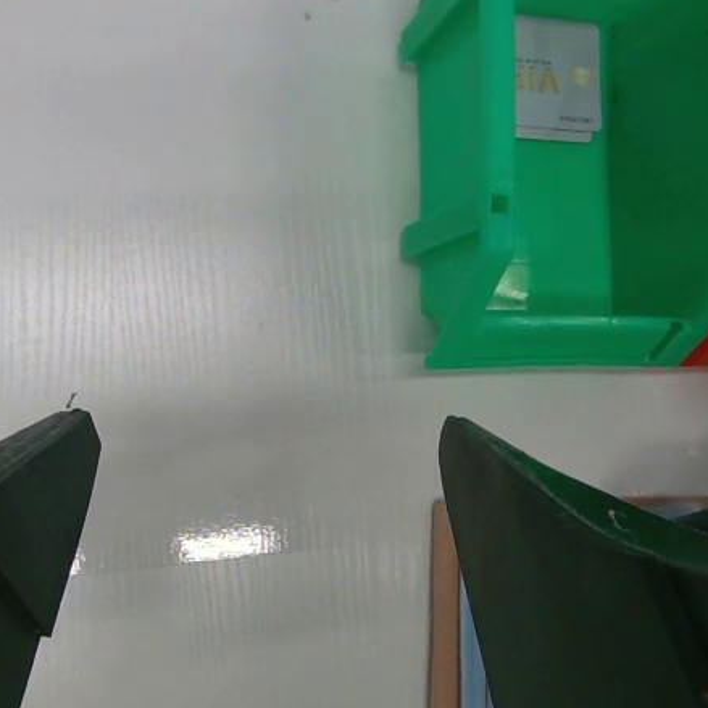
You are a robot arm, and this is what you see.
- Advance the TCP 26 cm along its approach direction: would it remain short of the green bin at pixel (603, 250)?
- No.
- Is the green bin at pixel (603, 250) to your left, gripper-wise?
- No.
